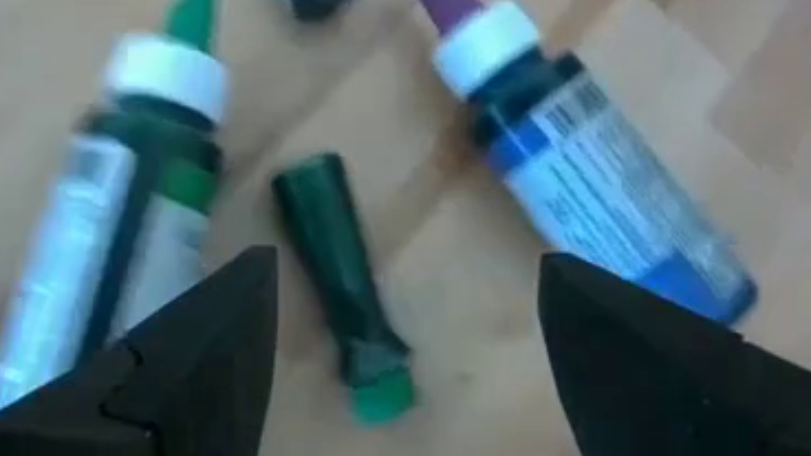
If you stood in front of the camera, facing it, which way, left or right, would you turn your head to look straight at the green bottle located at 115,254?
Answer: Right
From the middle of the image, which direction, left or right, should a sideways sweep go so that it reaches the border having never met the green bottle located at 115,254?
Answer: Right
